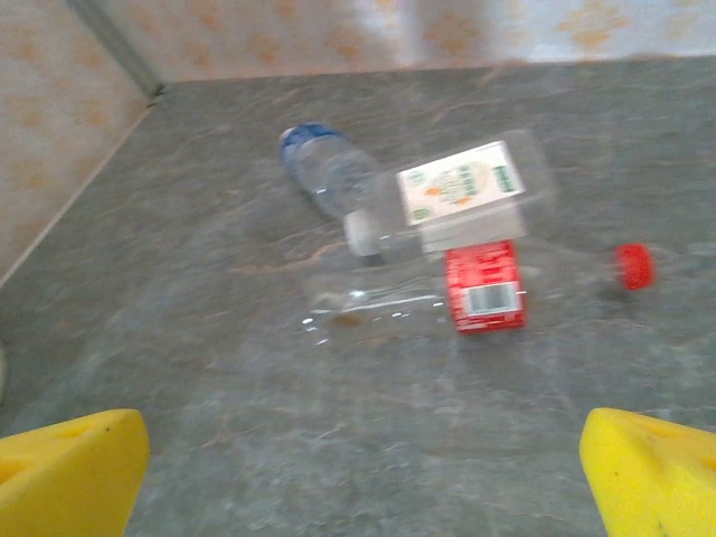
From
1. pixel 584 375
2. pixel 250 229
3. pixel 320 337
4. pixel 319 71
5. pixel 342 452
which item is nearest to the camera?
pixel 584 375

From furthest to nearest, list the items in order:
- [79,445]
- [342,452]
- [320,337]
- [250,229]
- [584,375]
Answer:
[250,229] → [320,337] → [342,452] → [584,375] → [79,445]

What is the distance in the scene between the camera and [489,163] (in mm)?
344

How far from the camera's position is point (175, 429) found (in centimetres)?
37.0

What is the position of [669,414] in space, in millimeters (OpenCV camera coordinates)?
(185, 90, 261)

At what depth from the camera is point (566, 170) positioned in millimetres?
380

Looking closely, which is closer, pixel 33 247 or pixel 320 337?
pixel 320 337

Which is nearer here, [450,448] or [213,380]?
[450,448]

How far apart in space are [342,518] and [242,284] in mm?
234

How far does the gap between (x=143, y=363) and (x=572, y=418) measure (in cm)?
37.6

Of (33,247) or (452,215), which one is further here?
(33,247)

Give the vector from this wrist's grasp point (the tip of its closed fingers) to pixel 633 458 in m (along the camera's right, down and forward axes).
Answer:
(0.048, -0.001, -0.016)

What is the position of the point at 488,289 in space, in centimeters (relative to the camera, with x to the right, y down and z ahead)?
(8.1, 1.6, 28.1)

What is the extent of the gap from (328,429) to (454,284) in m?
0.14

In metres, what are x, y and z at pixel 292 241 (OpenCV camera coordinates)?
(-0.071, -0.024, 0.445)

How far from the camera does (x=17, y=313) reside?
1.760 ft

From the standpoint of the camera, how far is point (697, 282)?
0.30 meters

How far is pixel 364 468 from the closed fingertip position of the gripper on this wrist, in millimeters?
234

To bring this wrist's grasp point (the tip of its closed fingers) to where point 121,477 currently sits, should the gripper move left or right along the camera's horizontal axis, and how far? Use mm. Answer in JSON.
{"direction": "left", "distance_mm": 48}

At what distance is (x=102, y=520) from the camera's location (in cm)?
7.9

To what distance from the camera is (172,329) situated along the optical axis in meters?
0.43

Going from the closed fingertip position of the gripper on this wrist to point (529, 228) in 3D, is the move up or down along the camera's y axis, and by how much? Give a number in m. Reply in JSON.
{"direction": "up", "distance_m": 0.063}

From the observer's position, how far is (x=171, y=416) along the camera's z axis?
1.239 feet

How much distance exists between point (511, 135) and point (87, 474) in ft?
1.16

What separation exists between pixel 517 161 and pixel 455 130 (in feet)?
0.44

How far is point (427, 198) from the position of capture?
13.65 inches

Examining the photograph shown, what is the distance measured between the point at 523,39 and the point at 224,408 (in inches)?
18.46
